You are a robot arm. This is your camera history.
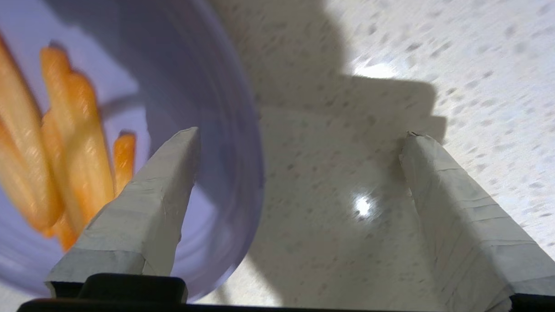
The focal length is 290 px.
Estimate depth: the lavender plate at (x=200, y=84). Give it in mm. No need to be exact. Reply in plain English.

The depth is 126 mm.

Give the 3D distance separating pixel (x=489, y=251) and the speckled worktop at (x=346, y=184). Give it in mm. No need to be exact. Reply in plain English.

About 70 mm, straight-line.

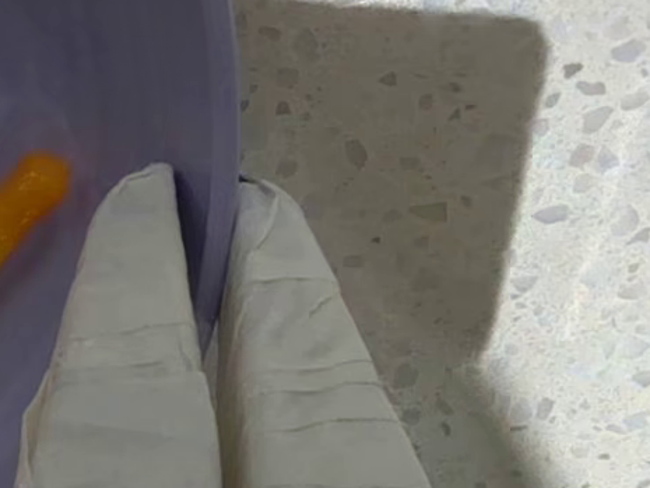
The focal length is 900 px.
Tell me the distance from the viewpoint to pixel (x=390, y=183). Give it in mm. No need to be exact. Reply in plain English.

It's 140 mm away.

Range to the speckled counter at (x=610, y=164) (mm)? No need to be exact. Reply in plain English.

Estimated at 142 mm.

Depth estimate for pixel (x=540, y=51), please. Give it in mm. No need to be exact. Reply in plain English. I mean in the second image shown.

Close to 134 mm.

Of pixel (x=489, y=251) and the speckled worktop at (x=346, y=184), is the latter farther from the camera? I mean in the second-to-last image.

Yep.

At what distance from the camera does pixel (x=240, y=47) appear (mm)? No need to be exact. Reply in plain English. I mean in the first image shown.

About 117 mm from the camera.

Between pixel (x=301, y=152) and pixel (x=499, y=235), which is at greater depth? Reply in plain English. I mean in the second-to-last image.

The more distant is pixel (x=301, y=152).

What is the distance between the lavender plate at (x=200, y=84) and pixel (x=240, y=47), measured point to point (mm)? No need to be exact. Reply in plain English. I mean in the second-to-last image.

24 mm

